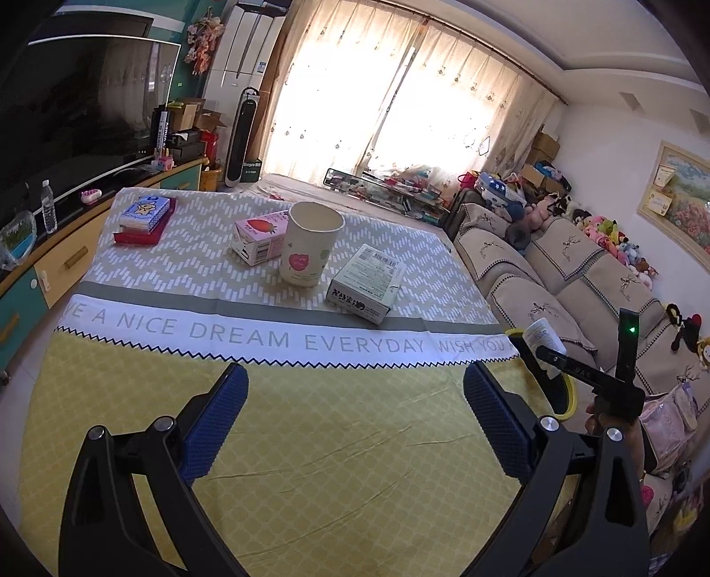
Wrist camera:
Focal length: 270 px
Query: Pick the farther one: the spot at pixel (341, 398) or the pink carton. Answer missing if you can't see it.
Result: pink carton
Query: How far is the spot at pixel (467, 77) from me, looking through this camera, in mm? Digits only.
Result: 1964
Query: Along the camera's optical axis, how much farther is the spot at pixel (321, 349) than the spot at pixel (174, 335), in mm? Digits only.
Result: 53
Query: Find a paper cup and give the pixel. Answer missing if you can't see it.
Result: (311, 249)
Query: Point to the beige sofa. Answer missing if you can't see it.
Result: (554, 275)
